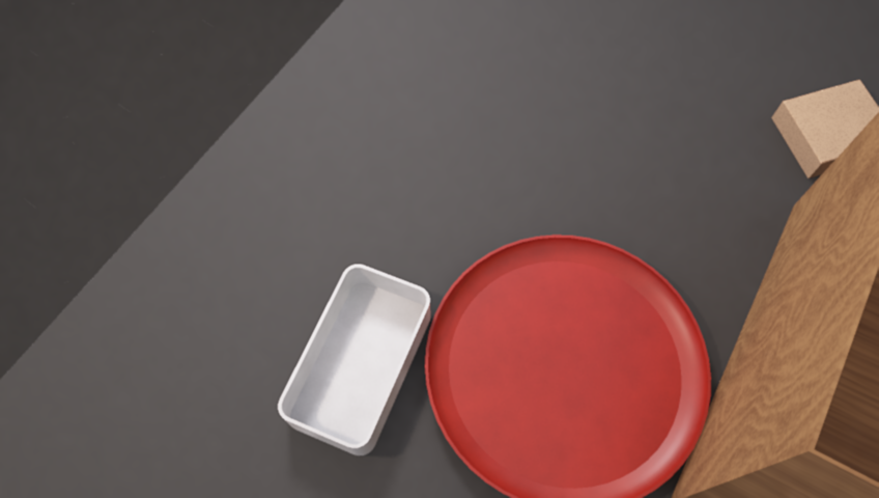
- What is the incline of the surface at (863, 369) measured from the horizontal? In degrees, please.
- 0 degrees.
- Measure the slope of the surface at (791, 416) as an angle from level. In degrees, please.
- 90 degrees.
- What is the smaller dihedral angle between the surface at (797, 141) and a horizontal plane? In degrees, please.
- 90 degrees.
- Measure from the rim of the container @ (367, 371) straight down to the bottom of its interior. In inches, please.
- 1.2 in.
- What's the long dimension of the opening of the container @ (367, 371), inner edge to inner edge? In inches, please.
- 4.6 in.
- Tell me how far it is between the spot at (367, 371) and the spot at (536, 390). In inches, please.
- 4.8 in.
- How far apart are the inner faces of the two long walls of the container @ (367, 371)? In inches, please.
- 2.5 in.
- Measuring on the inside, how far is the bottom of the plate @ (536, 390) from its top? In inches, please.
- 0.5 in.
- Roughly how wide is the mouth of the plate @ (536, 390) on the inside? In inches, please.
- 7.8 in.
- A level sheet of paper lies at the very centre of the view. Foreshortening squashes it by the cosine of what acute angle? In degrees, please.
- 25 degrees.
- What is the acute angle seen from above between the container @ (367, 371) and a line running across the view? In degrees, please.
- 68 degrees.
